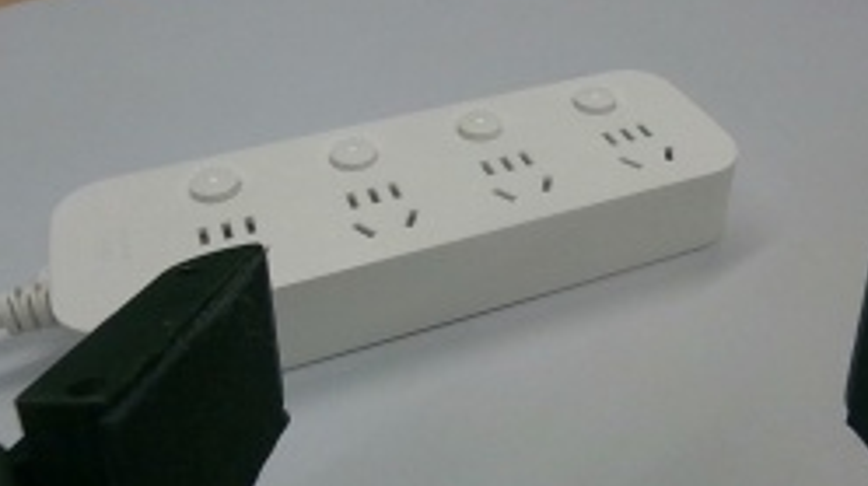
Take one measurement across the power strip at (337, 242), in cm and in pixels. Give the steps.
Actual size ≈ 19.7 cm
Edge pixels: (55, 302), (733, 159)
Size in the image = √((733 - 55)² + (302 - 159)²) = 693 px
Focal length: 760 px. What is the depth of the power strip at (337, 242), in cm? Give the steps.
Depth = focal length · actual size / size in the image = 760 · 19.7 / 693 = 21.6 cm
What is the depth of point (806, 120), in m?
0.31
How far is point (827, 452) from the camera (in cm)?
19.8
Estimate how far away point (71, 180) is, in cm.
28.6
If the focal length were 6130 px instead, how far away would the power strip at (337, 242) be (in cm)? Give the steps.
Depth = focal length · actual size / size in the image = 6130 · 19.7 / 693 = 174.3 cm
